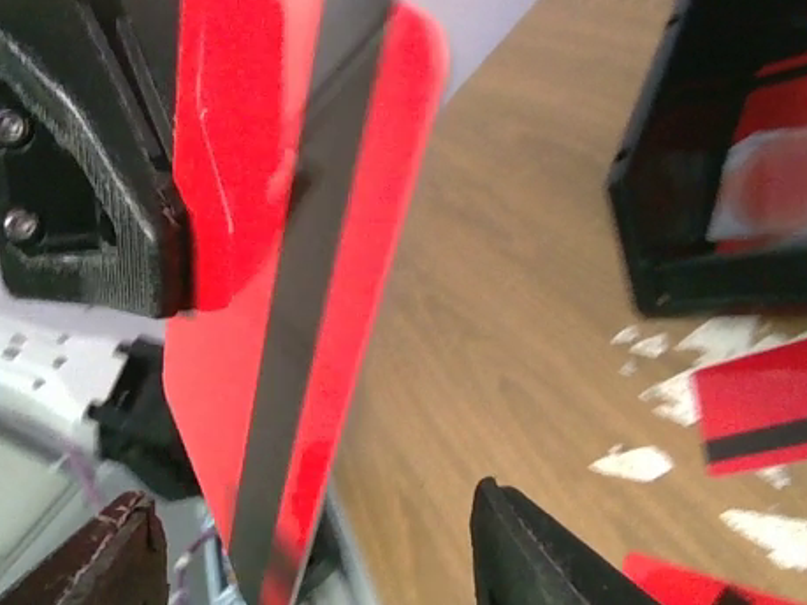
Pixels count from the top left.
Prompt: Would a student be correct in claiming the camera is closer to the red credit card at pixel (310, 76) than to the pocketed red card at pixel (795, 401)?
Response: yes

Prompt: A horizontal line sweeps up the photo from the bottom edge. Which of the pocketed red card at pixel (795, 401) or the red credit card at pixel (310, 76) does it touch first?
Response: the pocketed red card

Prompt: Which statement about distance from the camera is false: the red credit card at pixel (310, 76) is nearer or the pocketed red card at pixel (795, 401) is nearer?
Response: the pocketed red card is nearer

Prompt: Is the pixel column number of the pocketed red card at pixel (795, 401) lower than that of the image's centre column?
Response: no

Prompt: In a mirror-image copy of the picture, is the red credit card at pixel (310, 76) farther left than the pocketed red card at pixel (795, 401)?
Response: no

